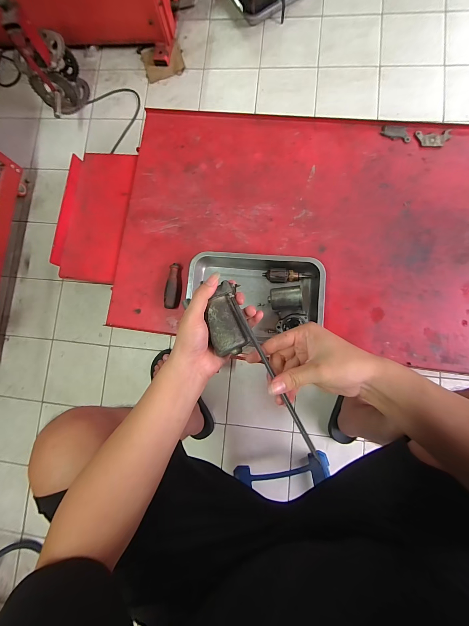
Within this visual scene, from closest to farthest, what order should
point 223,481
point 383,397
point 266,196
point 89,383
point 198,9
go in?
point 383,397 < point 223,481 < point 266,196 < point 89,383 < point 198,9

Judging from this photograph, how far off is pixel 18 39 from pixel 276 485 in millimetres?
1400

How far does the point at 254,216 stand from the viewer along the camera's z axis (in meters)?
0.674

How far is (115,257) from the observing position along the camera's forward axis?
2.286ft

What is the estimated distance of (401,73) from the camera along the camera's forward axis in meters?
0.855

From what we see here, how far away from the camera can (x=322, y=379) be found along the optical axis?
11.58 inches

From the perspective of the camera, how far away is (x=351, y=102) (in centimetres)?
86.1

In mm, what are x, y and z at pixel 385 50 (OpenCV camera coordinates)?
(488, -847, 868)

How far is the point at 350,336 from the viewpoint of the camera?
2.081ft

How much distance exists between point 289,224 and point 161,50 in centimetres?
82.6

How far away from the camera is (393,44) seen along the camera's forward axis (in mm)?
867

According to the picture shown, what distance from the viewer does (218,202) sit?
68.9 cm

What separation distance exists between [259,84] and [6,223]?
3.143 feet

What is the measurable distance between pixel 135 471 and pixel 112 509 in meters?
0.039

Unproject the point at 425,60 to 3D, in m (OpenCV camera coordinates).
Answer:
(0.603, -0.799, 0.852)

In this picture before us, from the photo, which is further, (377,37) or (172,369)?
(377,37)

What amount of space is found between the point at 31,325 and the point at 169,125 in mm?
773

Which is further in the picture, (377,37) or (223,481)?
(377,37)

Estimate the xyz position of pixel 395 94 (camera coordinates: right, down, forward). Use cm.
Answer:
(51.1, -69.3, 85.5)

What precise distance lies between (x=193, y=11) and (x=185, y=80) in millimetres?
253

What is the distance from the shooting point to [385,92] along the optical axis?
855mm

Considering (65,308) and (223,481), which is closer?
(223,481)

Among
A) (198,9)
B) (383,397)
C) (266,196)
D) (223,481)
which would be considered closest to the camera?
(383,397)
